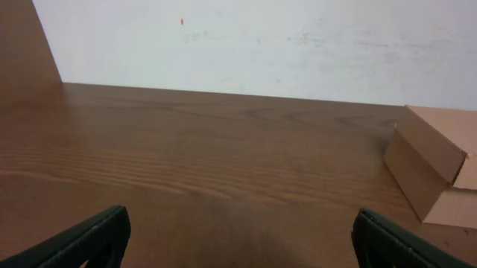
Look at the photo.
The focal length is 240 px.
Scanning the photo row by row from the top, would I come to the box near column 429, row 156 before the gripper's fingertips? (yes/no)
Yes
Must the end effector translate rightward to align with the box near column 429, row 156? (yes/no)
Yes
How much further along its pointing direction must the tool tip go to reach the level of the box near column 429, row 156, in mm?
About 180 mm
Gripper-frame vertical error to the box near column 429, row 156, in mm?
Down by 81 mm
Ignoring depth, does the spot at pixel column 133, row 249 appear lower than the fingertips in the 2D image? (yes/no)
Yes
